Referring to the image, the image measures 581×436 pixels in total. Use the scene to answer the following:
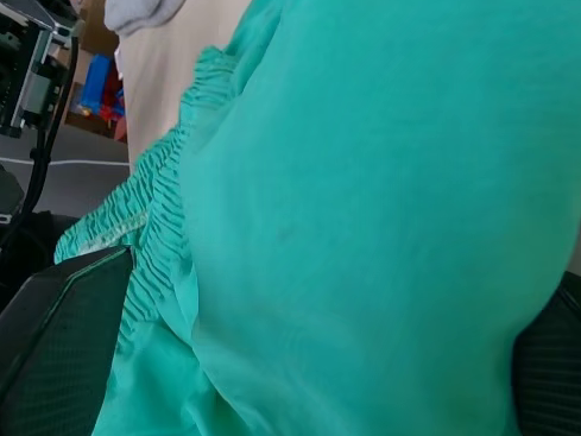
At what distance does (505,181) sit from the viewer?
0.066 m

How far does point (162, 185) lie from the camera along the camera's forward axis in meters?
0.150

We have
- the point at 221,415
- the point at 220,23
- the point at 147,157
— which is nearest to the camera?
the point at 221,415

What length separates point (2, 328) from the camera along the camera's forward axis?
2.49 inches

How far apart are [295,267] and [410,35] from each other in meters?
0.041

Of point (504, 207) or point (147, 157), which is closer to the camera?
point (504, 207)

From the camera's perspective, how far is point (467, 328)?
7.2cm

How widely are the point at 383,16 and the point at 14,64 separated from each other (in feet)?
0.677

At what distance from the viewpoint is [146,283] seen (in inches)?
5.36

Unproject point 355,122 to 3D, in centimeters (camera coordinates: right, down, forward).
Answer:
(1.0, -1.5, 7.2)

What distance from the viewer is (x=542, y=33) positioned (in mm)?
64

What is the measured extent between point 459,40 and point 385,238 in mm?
30

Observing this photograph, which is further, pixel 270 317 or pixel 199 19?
pixel 199 19

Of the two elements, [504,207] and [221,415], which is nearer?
[504,207]

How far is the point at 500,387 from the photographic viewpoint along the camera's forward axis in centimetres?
7.7

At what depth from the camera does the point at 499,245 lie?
0.069 meters

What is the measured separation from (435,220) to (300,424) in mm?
44

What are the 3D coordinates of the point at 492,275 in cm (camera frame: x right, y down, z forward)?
(3.0, 0.8, 7.0)

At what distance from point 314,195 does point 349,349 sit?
0.081 ft

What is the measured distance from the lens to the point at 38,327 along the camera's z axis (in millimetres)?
62

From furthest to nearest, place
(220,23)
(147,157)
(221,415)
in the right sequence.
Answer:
(220,23)
(147,157)
(221,415)

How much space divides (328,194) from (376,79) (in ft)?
0.062

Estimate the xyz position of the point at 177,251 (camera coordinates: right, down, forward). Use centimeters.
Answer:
(-3.3, 1.0, 13.6)
